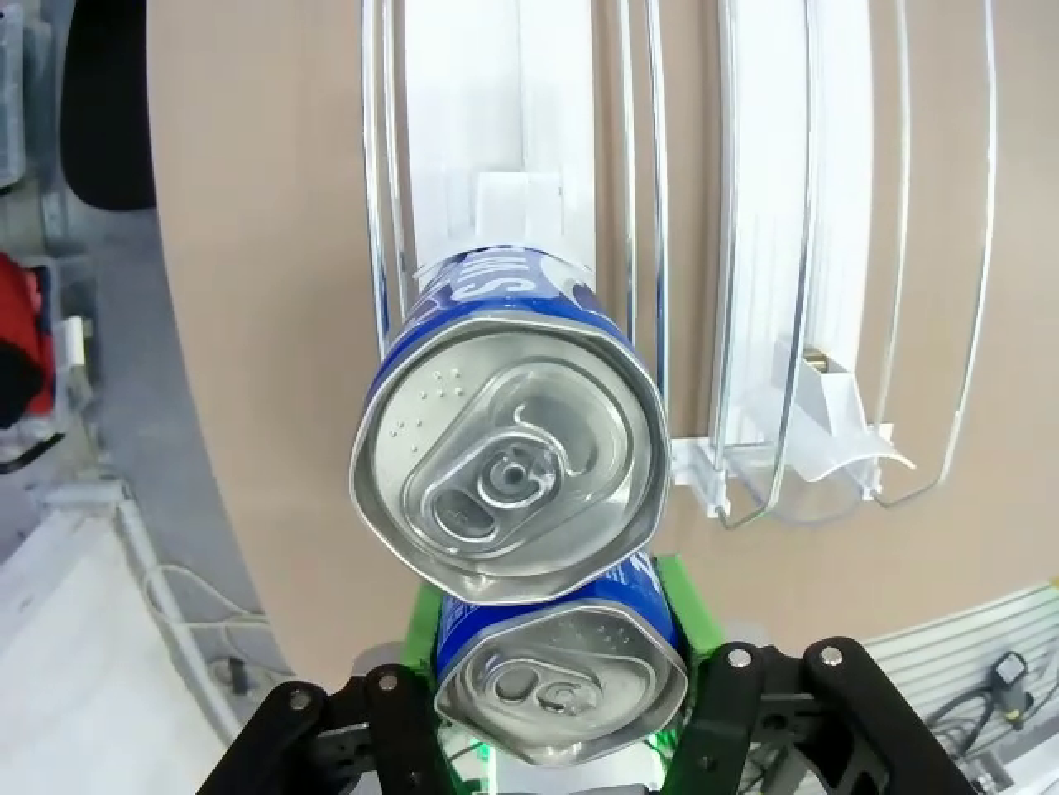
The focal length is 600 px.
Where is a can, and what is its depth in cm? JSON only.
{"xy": [508, 467], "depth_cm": 8.6}
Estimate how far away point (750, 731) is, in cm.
8.3
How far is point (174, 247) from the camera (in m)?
0.201
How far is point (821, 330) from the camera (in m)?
0.229
